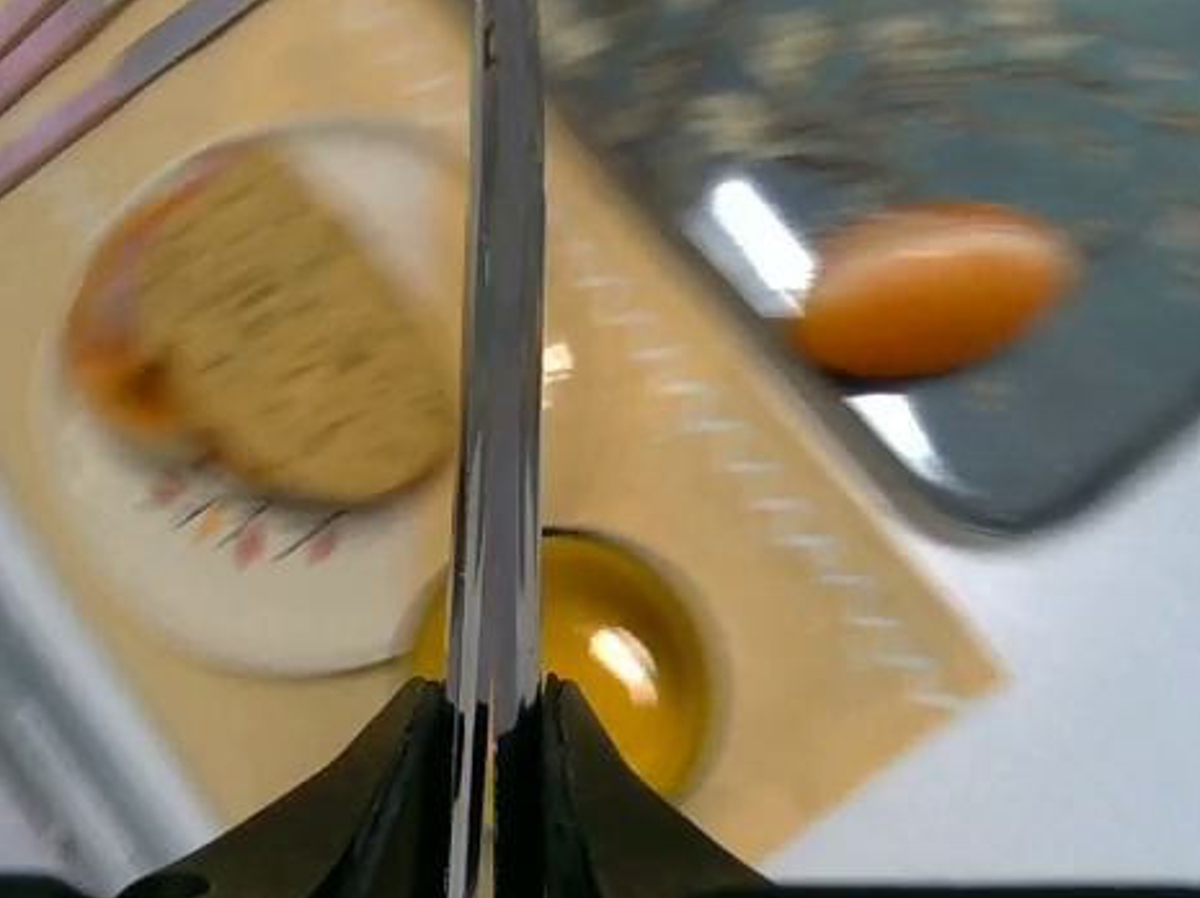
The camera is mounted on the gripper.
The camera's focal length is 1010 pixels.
Question: Looking at this picture, how long is the bread at (298, 362) in cm? Digits only.
Answer: 12.6

Question: How much is the width of the bread at (298, 362) in cm? Digits only.
Answer: 8.8

